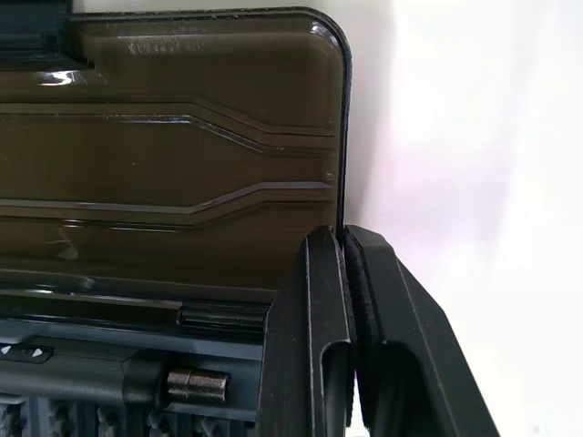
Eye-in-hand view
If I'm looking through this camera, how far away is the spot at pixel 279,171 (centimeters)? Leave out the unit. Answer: 10.1
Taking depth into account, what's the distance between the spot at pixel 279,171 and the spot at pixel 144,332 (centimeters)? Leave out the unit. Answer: 6.3
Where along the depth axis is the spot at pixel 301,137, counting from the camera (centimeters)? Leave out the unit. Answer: 9.9
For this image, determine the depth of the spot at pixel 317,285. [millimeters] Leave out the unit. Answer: 67
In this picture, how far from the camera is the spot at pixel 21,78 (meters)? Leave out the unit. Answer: 0.105
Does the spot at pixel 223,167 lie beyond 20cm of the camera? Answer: No
